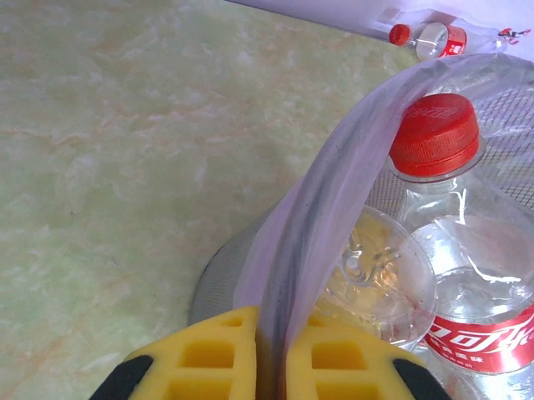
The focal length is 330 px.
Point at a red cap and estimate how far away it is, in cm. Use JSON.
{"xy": [436, 141], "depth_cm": 10.7}
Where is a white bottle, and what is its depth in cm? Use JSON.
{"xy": [435, 39], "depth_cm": 53.1}
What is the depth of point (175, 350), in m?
0.07
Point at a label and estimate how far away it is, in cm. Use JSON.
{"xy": [497, 347], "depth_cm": 14.0}
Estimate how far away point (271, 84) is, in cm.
43.7
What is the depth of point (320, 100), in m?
0.46
